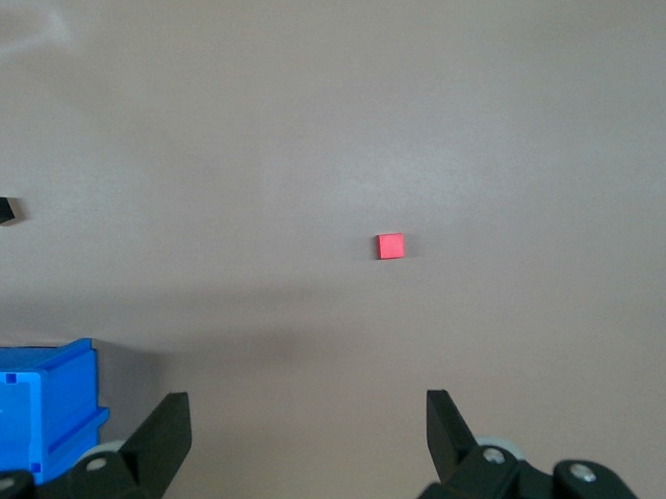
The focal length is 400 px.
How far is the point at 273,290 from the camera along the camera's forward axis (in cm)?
64.2

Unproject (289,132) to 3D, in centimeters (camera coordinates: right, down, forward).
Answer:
(-7.1, -18.4, 62.5)

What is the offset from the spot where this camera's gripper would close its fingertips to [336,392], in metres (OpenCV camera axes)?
(0.013, 0.170, 0.489)

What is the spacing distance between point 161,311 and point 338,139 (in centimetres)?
39.3

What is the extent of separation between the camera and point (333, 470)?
0.66 metres

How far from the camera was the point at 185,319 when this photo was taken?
2.122 ft

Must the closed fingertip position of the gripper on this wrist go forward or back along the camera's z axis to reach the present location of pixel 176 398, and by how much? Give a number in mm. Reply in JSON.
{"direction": "back", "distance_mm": 20}

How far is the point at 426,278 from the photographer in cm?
63.9

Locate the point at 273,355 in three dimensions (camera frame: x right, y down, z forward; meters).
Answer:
(-0.100, 0.168, 0.650)

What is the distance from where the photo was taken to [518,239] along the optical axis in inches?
24.94

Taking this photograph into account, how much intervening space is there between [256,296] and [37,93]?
1.530 ft

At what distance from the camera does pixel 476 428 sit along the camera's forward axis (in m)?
0.66

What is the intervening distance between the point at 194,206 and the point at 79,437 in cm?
37.8

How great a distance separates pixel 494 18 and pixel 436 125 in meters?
0.18

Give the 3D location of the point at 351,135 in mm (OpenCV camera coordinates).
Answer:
(24, -179, 625)

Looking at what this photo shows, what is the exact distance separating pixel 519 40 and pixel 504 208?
25.8cm

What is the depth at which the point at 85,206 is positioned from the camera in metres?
0.64

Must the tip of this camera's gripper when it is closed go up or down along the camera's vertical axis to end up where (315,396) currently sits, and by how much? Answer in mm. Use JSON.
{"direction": "down", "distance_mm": 177}

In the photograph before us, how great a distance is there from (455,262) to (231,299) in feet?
1.18

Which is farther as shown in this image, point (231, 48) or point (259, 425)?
point (259, 425)

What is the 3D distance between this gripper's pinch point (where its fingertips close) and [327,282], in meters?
0.48

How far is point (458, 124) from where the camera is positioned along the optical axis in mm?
622

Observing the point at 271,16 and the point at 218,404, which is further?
the point at 218,404

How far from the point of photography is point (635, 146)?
621 mm
